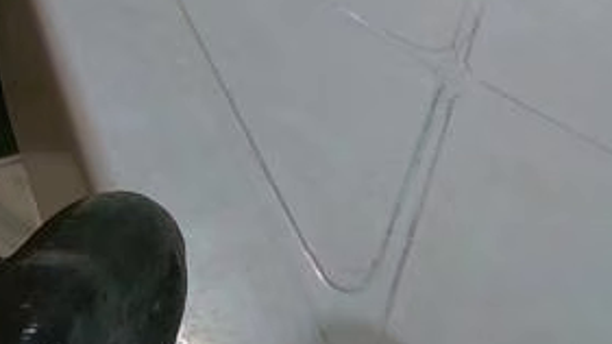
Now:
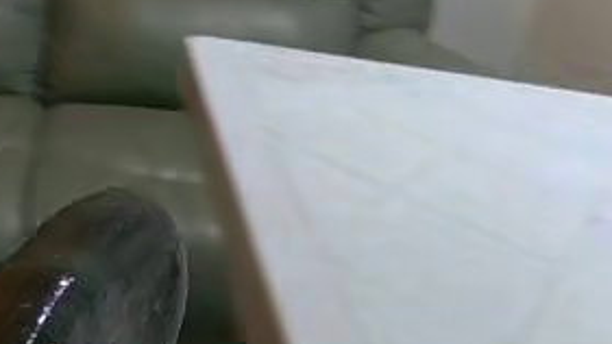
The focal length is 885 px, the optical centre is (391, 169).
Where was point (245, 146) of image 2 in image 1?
out of view
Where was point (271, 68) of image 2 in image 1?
out of view
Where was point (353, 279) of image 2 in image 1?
out of view
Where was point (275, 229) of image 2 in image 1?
out of view
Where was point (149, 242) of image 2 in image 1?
on the gripper
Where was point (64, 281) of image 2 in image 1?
on the gripper
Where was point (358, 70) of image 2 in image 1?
out of view
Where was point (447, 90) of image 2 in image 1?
out of view
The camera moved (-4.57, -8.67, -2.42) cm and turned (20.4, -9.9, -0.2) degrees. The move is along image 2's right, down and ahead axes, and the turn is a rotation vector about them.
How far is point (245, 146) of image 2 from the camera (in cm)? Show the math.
Match in image 1: out of view, so can't triangulate
Depth by eye ≈ 55.0 cm
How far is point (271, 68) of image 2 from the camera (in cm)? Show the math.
Match in image 1: out of view, so can't triangulate
Depth by eye ≈ 74.5 cm
